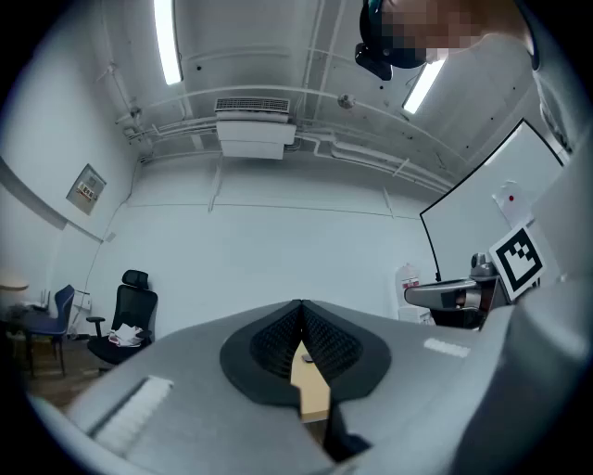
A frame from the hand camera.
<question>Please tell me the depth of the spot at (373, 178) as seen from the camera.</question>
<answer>Around 2.18 metres</answer>
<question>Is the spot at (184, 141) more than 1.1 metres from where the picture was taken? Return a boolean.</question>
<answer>True</answer>
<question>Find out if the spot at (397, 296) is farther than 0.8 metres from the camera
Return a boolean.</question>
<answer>True</answer>
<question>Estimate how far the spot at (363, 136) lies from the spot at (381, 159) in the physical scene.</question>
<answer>Around 0.42 metres</answer>
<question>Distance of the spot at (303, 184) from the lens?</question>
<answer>Around 1.84 metres</answer>
